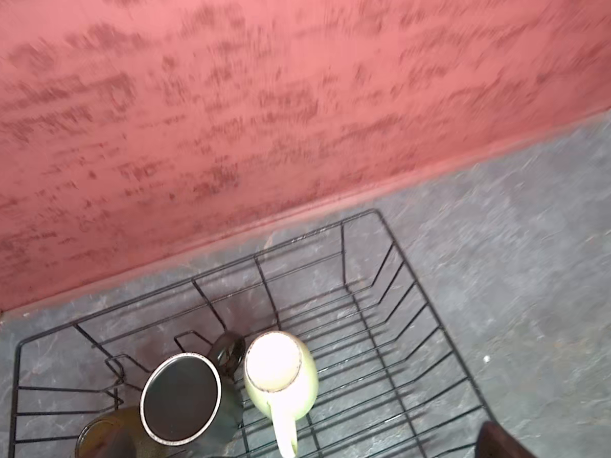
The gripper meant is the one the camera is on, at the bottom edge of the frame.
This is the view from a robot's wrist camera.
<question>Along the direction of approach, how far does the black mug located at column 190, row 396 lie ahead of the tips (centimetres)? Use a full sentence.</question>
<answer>Only counting the approach direction, the black mug located at column 190, row 396 is forward of the fingertip plane by 17.7 centimetres.</answer>
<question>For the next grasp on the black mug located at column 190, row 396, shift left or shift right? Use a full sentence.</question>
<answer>The lateral correction needed for the black mug located at column 190, row 396 is to the left.</answer>
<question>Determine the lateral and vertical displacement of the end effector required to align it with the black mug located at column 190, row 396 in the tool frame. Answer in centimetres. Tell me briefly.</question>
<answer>You'd move 11.1 centimetres to the left and 18.8 centimetres down.</answer>
